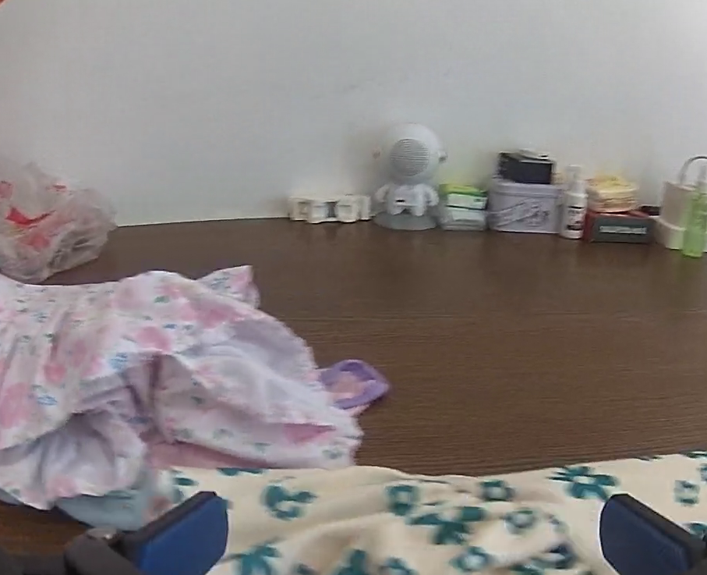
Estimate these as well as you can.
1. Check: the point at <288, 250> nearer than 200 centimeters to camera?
yes
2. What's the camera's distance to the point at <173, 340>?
29.3 centimeters
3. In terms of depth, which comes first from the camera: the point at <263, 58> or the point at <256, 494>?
the point at <256, 494>
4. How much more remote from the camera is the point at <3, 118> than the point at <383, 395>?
34.4 centimeters
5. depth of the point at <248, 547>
20.4 centimeters
